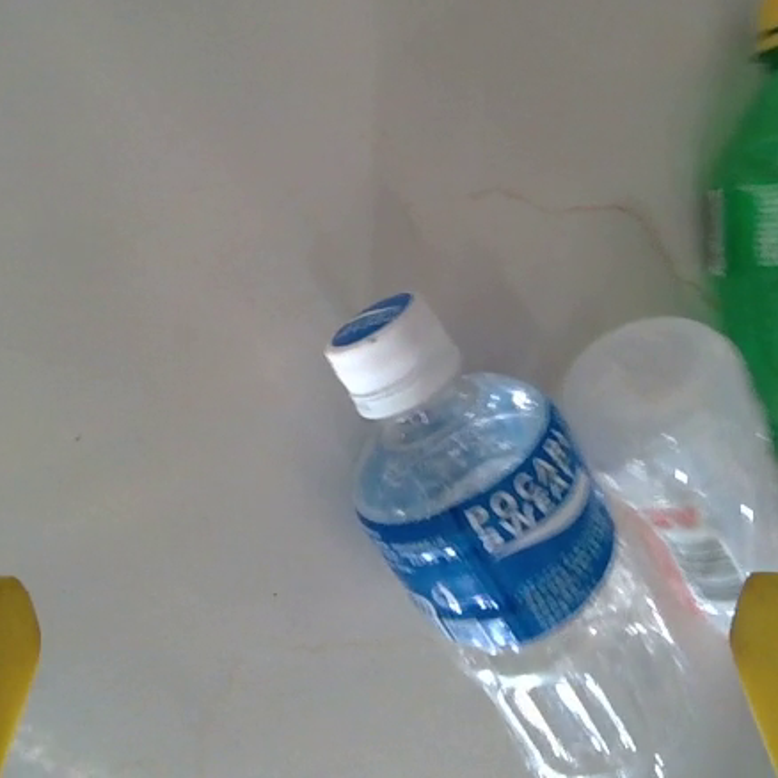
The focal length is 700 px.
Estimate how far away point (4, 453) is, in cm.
17.8
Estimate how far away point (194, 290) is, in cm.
19.3
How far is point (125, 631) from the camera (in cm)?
19.5
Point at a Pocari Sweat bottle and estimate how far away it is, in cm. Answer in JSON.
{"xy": [482, 507], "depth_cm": 16.6}
